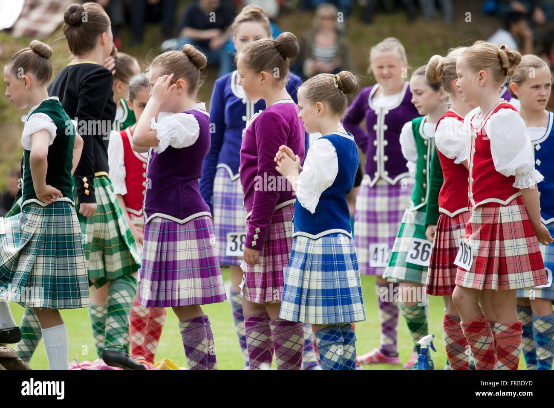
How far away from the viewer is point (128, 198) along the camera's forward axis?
7.48 metres

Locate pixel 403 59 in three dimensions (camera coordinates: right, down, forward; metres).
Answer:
(0.74, -0.85, 8.17)

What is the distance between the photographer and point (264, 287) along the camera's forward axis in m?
5.80

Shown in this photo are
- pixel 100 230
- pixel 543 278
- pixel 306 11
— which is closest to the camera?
pixel 543 278

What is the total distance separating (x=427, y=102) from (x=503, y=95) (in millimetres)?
1144

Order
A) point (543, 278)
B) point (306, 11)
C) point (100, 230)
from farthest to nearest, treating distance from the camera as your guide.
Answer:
point (306, 11) → point (100, 230) → point (543, 278)

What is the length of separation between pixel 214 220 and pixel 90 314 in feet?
3.04

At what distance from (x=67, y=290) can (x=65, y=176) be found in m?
0.48

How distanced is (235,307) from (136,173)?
89cm

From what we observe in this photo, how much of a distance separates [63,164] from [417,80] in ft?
6.83

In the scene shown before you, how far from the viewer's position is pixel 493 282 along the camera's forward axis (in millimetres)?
5434

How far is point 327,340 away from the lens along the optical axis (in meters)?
5.42

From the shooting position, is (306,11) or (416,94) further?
(306,11)

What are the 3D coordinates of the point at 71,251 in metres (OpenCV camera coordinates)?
(-0.86, 0.20, 5.79)

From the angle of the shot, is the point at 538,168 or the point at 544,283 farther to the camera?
the point at 538,168

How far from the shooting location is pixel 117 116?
8.27m

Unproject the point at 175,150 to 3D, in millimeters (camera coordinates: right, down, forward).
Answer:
(-417, -218, 5699)

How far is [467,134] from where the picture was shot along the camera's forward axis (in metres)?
5.70

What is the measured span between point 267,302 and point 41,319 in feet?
3.11

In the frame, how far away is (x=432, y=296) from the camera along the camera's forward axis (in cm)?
1367

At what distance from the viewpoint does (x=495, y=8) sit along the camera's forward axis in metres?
20.8

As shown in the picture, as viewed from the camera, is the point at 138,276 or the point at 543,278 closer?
the point at 543,278

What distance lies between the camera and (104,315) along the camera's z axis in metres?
6.96
